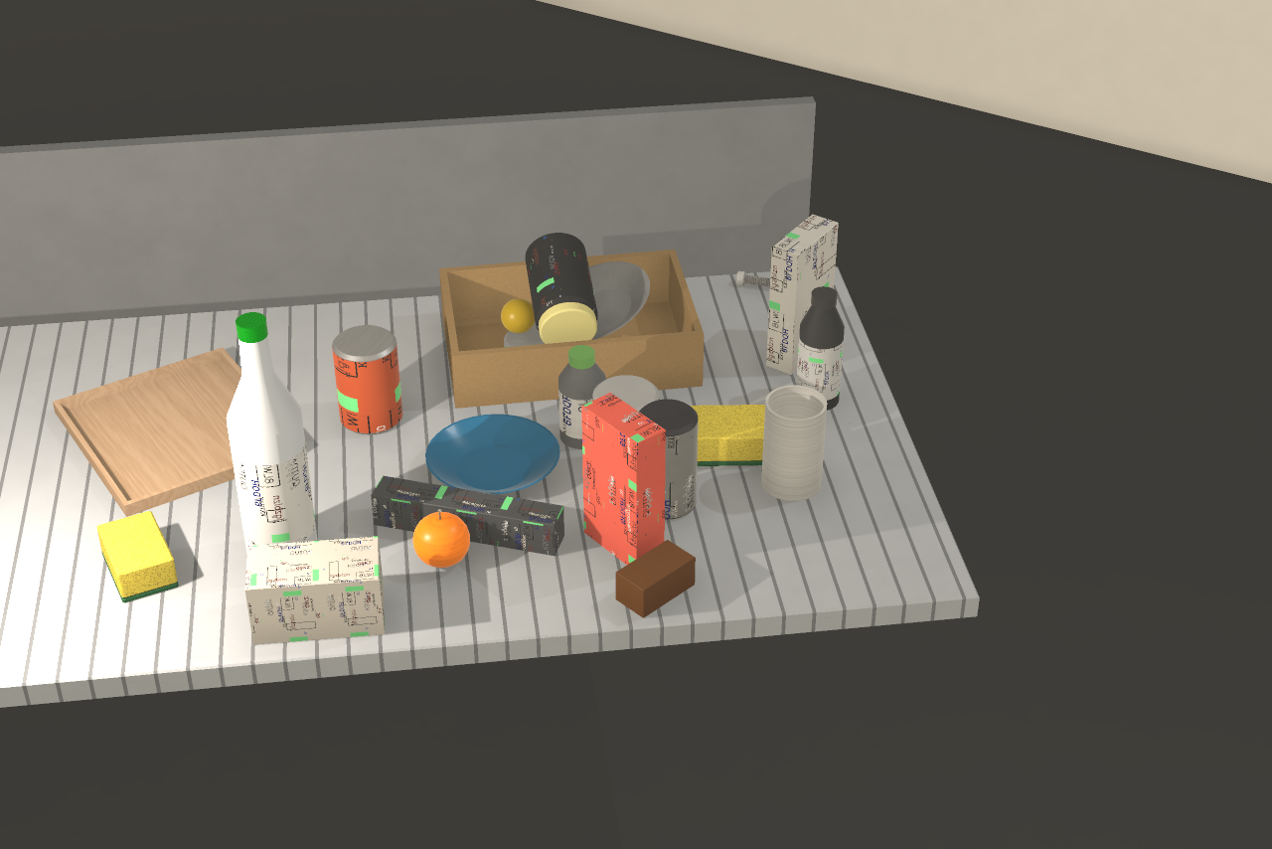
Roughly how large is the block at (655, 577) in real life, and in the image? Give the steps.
Physical size ≈ 9.0 cm
Opposite edges: (619, 602), (691, 554)
Size in pixels = √((691 - 619)² + (602 - 554)²) = 87 px
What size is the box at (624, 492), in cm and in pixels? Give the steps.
Physical size ≈ 18.1 cm
Opposite edges: (623, 401), (626, 563)
Size in pixels = √((626 - 623)² + (563 - 401)²) = 162 px
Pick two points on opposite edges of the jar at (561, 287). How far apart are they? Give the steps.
Physical size ≈ 7.2 cm
Opposite edges: (531, 292), (591, 283)
Size in pixels = √((591 - 531)² + (292 - 283)²) = 61 px
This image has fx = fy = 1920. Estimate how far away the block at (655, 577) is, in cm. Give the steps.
Depth = focal length × physical size / size in pixels = 1920 × 9.0 / 87 = 198.6 cm
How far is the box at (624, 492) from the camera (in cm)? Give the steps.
Depth = focal length × physical size / size in pixels = 1920 × 18.1 / 162 = 214.5 cm
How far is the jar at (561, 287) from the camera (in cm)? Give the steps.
Depth = focal length × physical size / size in pixels = 1920 × 7.2 / 61 = 226.6 cm
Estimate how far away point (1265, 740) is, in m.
2.86
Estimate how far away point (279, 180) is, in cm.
261.6
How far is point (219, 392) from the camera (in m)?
2.31
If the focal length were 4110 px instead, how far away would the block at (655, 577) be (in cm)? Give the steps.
Depth = focal length × physical size / size in pixels = 4110 × 9.0 / 87 = 425.2 cm
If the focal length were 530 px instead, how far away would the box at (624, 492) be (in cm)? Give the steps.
Depth = focal length × physical size / size in pixels = 530 × 18.1 / 162 = 59.2 cm
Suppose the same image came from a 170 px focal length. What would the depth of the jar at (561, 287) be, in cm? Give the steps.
Depth = focal length × physical size / size in pixels = 170 × 7.2 / 61 = 20.1 cm
